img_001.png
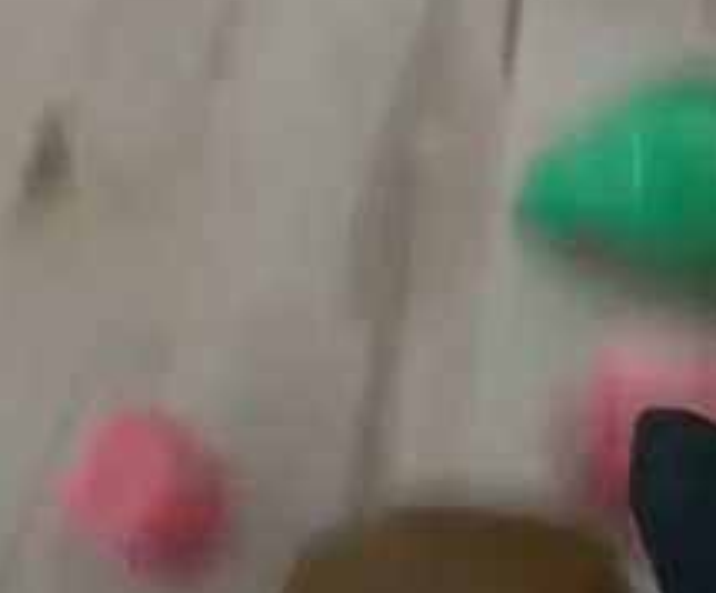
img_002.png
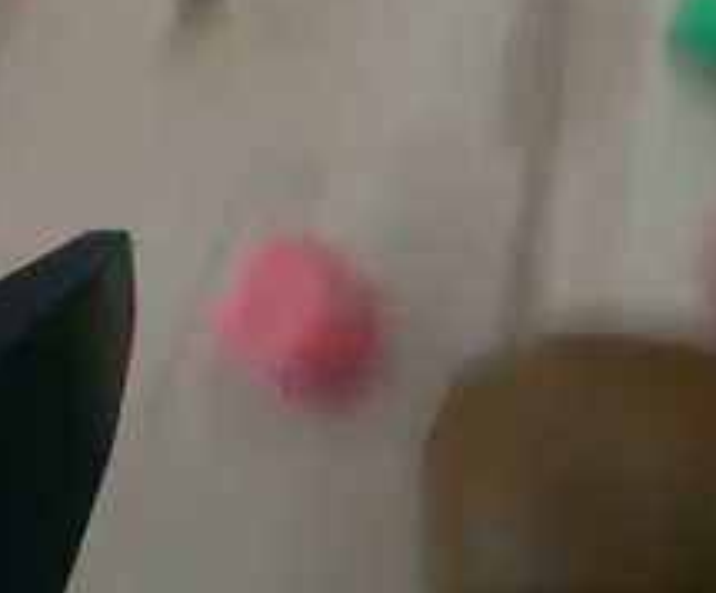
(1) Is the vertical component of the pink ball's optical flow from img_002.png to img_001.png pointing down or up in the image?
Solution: down
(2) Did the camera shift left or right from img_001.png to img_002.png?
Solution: left
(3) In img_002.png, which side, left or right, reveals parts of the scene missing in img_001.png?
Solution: left
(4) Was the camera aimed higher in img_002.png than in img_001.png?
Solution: no
